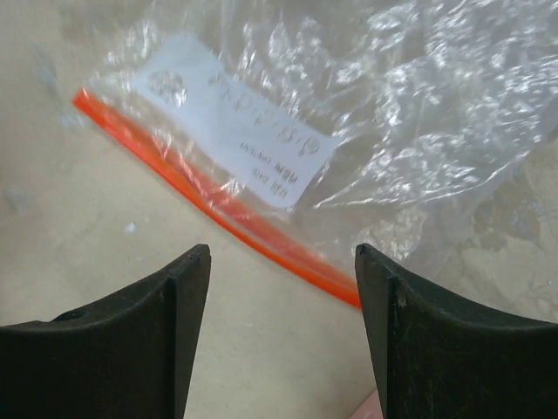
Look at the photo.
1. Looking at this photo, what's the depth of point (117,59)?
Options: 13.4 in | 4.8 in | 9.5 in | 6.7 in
9.5 in
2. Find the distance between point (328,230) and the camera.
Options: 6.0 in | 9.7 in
9.7 in
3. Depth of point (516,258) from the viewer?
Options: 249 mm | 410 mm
249 mm
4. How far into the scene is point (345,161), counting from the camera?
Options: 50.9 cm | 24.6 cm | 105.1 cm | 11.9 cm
24.6 cm
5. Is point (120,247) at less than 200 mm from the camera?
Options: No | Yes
No
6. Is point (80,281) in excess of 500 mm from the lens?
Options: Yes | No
No
